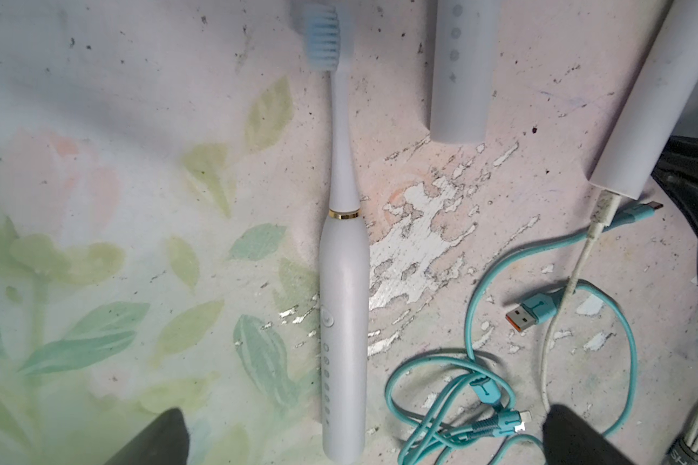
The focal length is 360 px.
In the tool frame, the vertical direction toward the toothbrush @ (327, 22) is up.
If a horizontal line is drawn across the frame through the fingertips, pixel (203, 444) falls below it.
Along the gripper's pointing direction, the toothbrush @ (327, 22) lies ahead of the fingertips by 3.2in.
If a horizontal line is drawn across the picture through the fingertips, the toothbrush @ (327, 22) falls above it.
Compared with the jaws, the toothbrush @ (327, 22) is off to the left.
